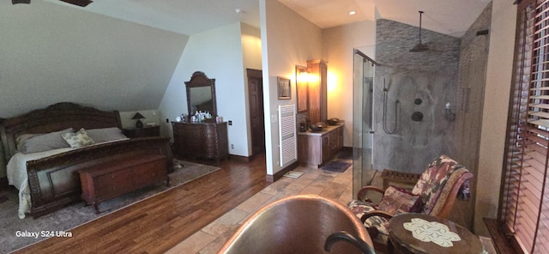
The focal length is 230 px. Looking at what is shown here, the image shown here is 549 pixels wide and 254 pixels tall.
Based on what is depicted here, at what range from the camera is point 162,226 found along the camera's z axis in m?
2.70

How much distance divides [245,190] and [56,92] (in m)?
4.34

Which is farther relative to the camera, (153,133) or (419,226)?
(153,133)

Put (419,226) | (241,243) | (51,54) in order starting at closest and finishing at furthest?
(241,243) < (419,226) < (51,54)

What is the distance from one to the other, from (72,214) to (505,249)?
451cm

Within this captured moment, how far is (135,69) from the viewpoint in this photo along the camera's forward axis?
5215 millimetres

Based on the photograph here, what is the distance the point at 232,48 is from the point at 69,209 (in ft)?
12.8

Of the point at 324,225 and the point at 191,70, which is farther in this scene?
the point at 191,70

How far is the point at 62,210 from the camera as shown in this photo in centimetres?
317

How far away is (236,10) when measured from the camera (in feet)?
13.4

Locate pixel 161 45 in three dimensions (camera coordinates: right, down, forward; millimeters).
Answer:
(-2564, -1843, 5176)

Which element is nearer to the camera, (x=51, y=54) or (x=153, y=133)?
(x=51, y=54)

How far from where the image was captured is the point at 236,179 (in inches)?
161

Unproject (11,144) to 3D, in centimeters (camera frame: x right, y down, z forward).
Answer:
(-479, 32, 415)

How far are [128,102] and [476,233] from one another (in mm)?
6990

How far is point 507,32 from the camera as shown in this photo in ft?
5.65

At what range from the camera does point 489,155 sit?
1992mm

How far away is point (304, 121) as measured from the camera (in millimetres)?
4879

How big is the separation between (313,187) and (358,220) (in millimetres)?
2471

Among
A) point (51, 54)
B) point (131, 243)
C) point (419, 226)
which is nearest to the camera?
point (419, 226)

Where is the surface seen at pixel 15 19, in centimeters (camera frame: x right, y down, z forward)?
(-364, -151, 320)

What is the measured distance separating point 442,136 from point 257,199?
3047 millimetres

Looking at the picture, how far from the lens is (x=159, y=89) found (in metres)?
6.20
